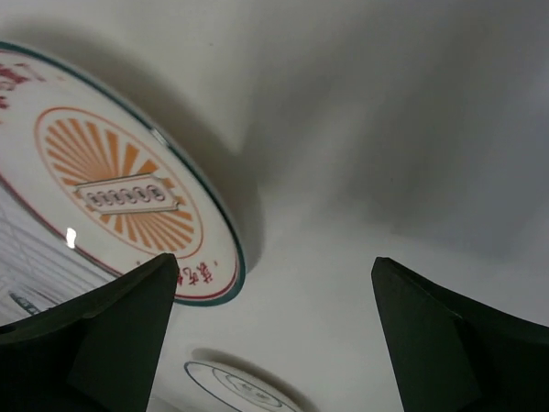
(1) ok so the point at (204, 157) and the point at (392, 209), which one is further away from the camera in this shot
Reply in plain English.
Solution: Depth comparison of the point at (204, 157) and the point at (392, 209): the farther is the point at (204, 157).
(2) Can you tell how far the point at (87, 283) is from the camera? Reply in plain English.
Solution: The distance between the camera and the point at (87, 283) comes out to 44.3 cm.
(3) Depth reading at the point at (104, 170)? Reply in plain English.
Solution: The point at (104, 170) sits 22.9 cm from the camera.
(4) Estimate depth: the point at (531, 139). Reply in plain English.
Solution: The depth at the point at (531, 139) is 11.2 cm.
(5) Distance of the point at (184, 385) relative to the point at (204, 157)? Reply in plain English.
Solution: The distance from the point at (204, 157) to the point at (184, 385) is 59.4 cm.
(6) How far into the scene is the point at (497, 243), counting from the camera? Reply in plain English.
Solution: From the lens, the point at (497, 243) is about 14.5 cm away.
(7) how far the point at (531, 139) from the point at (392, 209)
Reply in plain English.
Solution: Straight-line distance, the point at (531, 139) to the point at (392, 209): 5.8 cm.
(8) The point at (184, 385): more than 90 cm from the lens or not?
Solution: Nope
